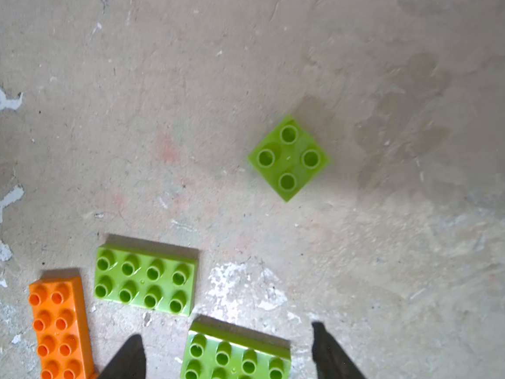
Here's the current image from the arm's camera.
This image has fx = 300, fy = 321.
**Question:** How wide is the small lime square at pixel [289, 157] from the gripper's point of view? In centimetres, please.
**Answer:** 3.2 cm wide.

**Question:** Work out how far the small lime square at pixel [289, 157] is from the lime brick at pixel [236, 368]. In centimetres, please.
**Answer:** roughly 12.3 cm

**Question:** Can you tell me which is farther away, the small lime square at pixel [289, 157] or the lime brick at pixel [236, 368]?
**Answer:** I'd go with the lime brick.

